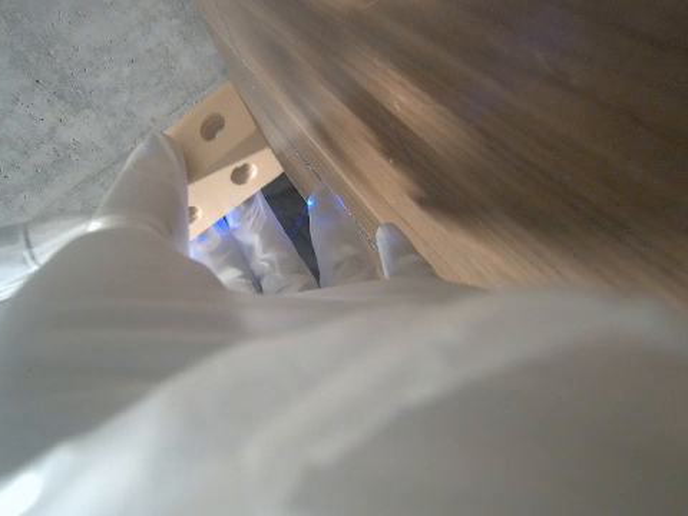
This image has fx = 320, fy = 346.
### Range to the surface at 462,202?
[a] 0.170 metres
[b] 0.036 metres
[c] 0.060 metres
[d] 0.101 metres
[a]

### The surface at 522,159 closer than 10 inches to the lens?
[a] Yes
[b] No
[a]

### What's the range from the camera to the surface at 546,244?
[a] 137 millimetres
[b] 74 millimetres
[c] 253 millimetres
[a]

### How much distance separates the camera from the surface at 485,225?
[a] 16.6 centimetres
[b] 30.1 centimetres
[a]

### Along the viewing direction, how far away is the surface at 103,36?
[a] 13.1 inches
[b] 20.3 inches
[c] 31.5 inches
[b]

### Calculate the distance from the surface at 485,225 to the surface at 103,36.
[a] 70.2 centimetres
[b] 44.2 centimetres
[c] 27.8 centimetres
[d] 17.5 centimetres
[a]

